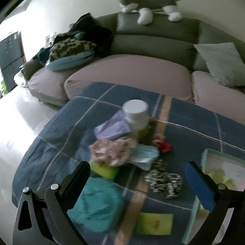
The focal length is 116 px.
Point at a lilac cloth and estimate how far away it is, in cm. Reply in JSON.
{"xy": [111, 129], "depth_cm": 26.1}
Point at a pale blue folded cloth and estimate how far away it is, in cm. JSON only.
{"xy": [144, 155], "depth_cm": 23.3}
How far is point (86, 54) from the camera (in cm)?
68.6
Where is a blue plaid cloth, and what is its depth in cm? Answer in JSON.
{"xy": [203, 122], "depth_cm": 33.6}
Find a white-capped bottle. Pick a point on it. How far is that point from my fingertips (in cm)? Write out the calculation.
Where the fingertips would meet: pixel (136, 159), depth ≈ 13.1 cm
White-capped bottle: pixel (137, 118), depth ≈ 23.2 cm
Ahead = object depth − fingertip depth = 23.2 − 13.1 = 10.1 cm
Right of the fingertips ≈ 0.2 cm
Down from the fingertips ≈ -5.7 cm
Total distance = √(ahead² + right² + down²) = √(10.1² + 0.2² + (-5.7)²) = 11.6 cm
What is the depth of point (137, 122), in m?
0.239
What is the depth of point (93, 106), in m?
0.355
